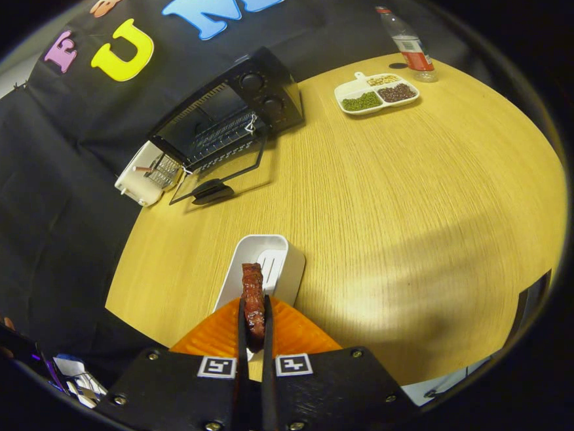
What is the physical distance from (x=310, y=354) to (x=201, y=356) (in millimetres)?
44

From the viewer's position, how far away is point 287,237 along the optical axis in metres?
0.26

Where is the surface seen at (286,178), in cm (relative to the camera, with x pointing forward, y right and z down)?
(32.5, 0.0, -6.6)

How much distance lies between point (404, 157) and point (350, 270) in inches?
6.64

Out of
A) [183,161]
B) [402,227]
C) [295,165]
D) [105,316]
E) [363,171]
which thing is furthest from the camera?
[105,316]

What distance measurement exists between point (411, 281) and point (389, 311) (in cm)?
3.6

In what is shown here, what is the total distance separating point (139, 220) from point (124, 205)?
15.22 inches

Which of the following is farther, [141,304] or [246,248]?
[141,304]

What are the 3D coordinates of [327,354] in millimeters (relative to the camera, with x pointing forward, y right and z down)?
(68, 20, 64)

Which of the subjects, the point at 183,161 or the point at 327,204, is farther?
the point at 183,161

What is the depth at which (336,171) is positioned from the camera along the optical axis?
0.28 meters

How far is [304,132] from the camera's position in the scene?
0.37 m

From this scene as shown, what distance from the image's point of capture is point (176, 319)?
0.27 m

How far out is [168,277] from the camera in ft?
1.13

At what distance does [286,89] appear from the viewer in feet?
1.07

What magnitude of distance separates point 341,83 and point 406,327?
1.779 ft

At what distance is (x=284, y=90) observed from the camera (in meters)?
0.31

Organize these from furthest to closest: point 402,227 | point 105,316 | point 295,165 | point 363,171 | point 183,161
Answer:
point 105,316
point 183,161
point 295,165
point 363,171
point 402,227

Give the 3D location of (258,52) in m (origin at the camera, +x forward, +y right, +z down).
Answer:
(0.288, -0.036, -0.357)

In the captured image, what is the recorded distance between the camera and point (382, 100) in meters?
0.28

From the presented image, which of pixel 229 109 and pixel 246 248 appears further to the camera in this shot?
pixel 229 109

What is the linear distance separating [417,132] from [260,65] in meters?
0.27

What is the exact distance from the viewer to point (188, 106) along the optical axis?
321 millimetres
